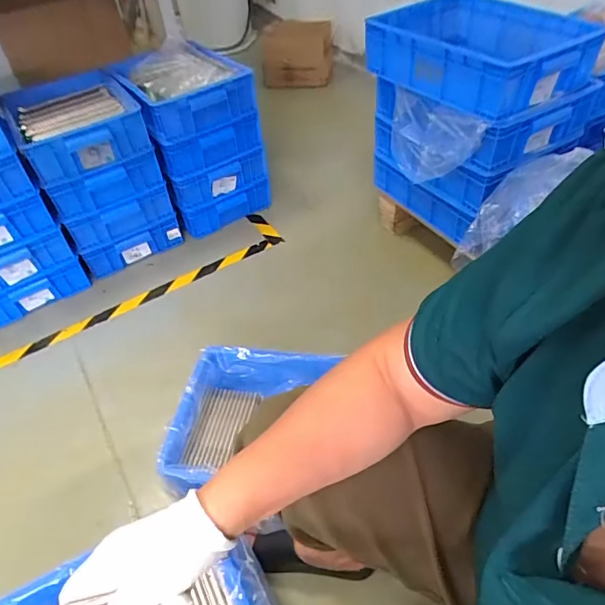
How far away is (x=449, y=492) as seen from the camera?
1.395ft

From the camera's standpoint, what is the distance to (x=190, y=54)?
1298mm

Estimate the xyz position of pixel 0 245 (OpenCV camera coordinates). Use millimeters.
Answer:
(-727, -133, 1117)

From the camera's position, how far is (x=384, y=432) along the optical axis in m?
0.398

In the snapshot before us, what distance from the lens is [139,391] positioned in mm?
1162

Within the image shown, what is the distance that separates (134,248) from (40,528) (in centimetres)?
75.9

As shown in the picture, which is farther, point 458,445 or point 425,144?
point 425,144

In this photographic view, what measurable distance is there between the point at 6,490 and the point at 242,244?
0.938 meters

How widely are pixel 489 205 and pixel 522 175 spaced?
0.112 m

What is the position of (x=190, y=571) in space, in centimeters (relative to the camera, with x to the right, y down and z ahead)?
(-8.1, 19.5, 31.8)

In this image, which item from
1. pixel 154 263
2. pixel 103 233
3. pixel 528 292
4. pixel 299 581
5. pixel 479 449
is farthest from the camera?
pixel 154 263

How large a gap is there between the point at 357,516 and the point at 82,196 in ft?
3.495

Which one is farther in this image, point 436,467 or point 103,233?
point 103,233

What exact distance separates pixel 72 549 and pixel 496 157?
44.83 inches

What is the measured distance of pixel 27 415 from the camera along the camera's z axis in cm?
99.8

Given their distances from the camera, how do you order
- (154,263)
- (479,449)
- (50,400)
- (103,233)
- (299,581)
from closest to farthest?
(479,449)
(299,581)
(50,400)
(103,233)
(154,263)

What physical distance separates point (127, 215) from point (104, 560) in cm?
107.6

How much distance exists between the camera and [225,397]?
3.178ft

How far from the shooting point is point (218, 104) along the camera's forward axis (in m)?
1.236

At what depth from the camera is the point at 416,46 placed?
1.047 meters

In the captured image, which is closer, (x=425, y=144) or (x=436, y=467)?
(x=436, y=467)

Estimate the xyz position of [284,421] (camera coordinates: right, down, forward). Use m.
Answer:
(-0.015, 0.103, 0.390)

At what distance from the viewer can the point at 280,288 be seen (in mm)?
1405
